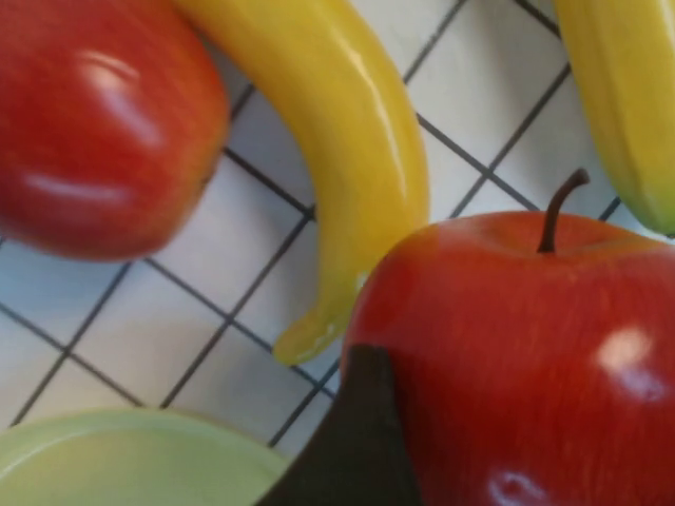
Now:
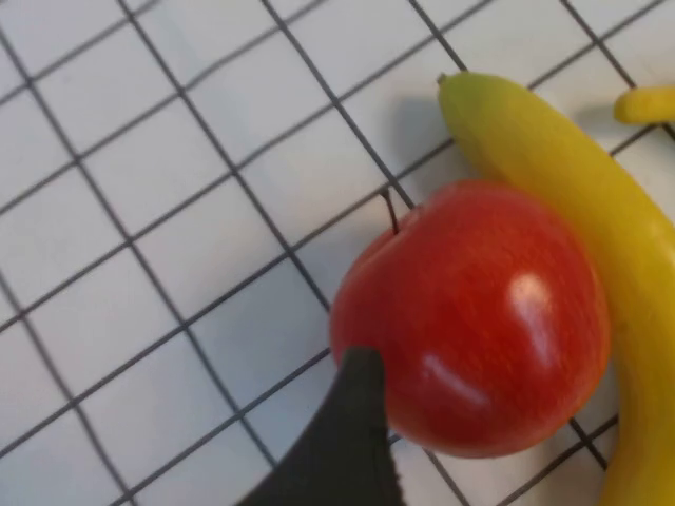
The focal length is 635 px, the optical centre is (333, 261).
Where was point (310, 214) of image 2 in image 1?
out of view
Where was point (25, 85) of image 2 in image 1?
out of view
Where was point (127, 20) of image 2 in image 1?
out of view
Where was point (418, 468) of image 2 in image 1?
[151, 293]
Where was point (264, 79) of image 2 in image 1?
out of view
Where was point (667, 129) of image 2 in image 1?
out of view
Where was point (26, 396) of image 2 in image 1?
out of view
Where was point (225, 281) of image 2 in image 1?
out of view
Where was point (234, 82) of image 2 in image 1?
out of view
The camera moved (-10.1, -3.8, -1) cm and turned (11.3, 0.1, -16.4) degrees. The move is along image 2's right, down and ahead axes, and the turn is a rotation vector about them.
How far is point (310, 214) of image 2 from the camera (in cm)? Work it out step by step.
Same point in image 1: out of view, so can't triangulate
Depth ≈ 24.5 cm
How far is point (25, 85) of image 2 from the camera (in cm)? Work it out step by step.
Same point in image 1: out of view, so can't triangulate
Depth ≈ 26.2 cm
